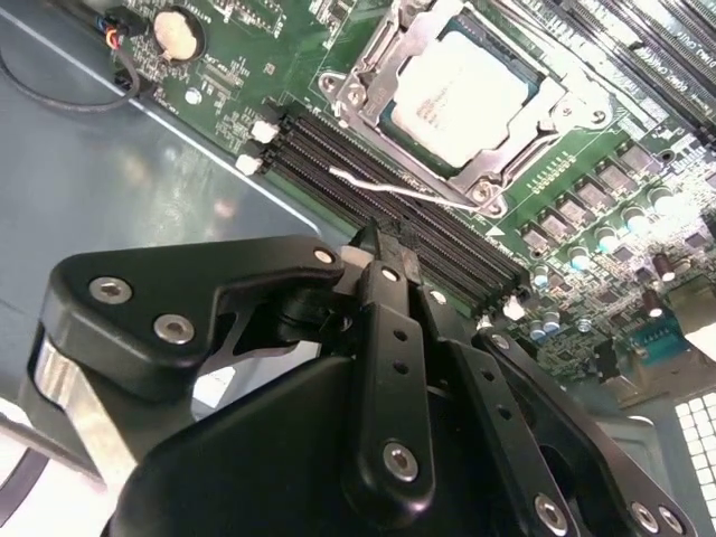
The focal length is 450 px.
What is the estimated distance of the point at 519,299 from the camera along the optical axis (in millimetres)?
216

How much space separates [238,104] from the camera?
0.685ft

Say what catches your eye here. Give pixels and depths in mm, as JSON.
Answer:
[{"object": "thin bright locking lever", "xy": [392, 187], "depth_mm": 212}, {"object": "cpu cover", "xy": [555, 109], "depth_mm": 167}]

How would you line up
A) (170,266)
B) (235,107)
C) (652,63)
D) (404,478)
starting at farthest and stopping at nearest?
(235,107) > (652,63) > (170,266) > (404,478)

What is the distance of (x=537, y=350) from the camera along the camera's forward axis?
0.255 m

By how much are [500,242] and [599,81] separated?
0.081 meters

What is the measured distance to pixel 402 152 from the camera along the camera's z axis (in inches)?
7.82

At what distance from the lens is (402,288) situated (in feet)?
0.387

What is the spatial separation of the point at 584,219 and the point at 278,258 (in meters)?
0.156

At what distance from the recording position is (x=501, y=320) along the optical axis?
22.5 centimetres

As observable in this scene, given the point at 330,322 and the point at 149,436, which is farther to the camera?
the point at 330,322

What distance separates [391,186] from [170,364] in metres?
0.163

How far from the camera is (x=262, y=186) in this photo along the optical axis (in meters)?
0.228

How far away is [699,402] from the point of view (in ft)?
0.636

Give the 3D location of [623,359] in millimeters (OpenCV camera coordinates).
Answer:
(139, 48, 228)

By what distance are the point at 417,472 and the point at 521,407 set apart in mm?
51

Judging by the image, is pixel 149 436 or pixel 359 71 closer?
pixel 149 436

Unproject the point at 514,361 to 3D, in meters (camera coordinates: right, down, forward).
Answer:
(0.039, 0.024, 0.110)
